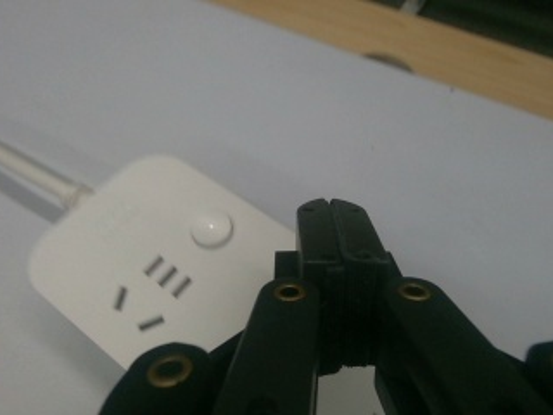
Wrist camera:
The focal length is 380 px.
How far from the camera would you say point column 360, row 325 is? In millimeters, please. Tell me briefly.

It's roughly 78 millimetres from the lens.

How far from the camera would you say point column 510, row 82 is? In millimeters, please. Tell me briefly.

It's roughly 267 millimetres from the lens.

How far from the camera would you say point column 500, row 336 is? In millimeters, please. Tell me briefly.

It's roughly 151 millimetres from the lens.

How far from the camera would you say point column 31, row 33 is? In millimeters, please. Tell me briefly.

It's roughly 242 millimetres from the lens.

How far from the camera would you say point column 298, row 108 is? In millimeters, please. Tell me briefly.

It's roughly 217 millimetres from the lens.

